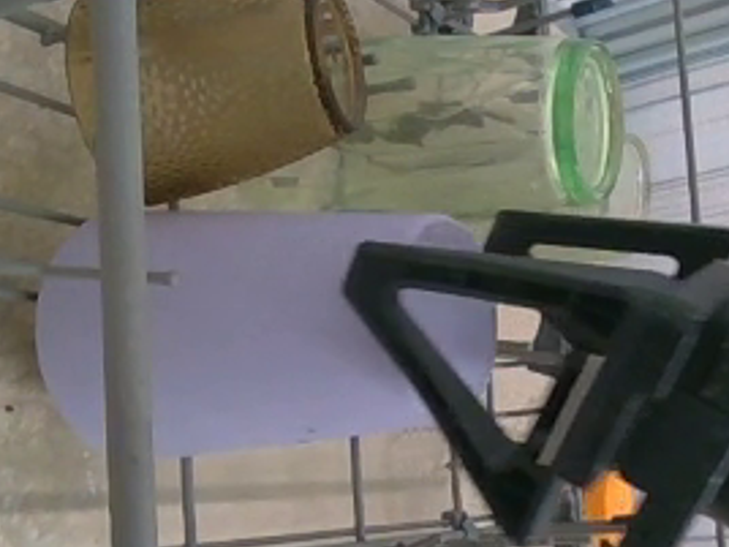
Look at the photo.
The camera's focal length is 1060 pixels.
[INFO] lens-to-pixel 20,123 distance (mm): 411
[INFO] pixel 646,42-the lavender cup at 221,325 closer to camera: lavender cup at 221,325
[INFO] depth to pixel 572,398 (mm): 240
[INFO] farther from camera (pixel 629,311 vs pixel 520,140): pixel 520,140
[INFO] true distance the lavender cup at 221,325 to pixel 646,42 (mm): 742
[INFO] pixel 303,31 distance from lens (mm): 338
